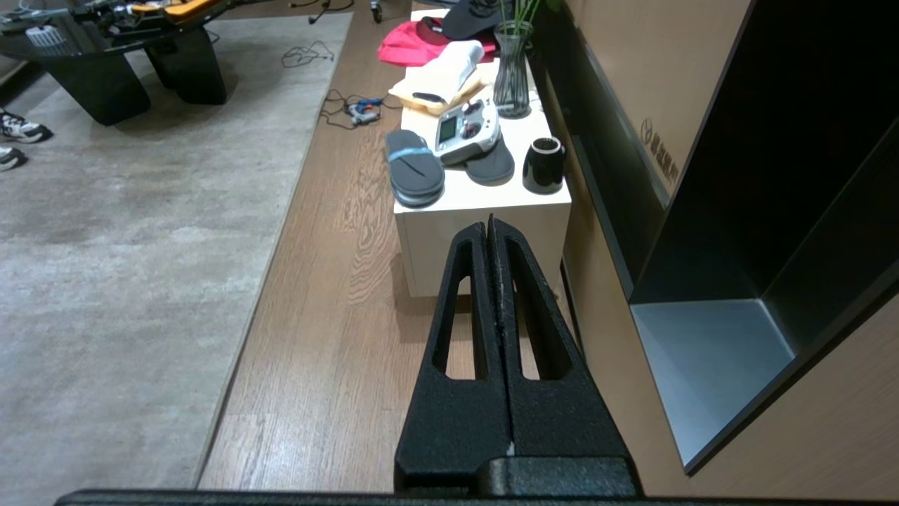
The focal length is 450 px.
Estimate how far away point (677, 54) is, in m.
0.640
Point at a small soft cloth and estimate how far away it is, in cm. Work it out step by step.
Location: (416, 171)
Endpoints: (389, 172), (439, 163)
Size in the image = √((439 − 389)² + (172 − 163)²) = 51 px
Physical size ≈ 11.3 cm
Distance from the camera = focal length × physical size / size in the image = 450 × 11.3 / 51 = 99.7 cm
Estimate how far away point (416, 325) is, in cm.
125.3
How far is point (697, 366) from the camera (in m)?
0.707
